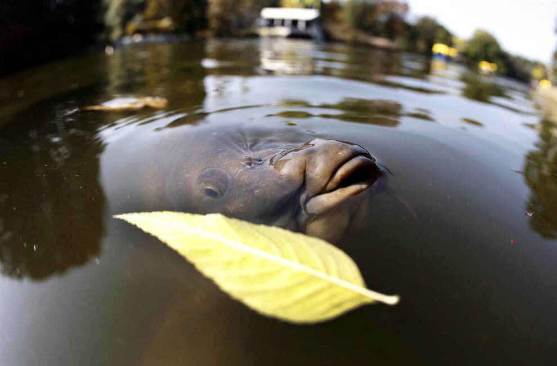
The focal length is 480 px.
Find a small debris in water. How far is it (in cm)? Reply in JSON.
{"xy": [130, 105], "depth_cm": 60.1}
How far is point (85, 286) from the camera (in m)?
0.305
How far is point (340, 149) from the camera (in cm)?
35.3
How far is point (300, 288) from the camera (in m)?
0.267
